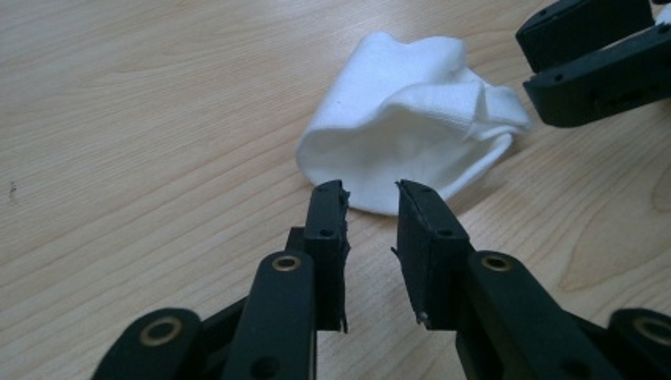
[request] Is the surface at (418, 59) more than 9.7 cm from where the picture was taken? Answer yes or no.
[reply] Yes
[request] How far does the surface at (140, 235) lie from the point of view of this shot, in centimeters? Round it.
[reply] 15 cm
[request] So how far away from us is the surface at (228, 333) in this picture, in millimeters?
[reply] 67 mm
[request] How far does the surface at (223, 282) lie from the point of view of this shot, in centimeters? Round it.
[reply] 14 cm
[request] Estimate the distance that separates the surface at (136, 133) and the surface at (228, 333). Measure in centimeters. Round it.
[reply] 15 cm
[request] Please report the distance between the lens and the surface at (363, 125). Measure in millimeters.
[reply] 107 mm
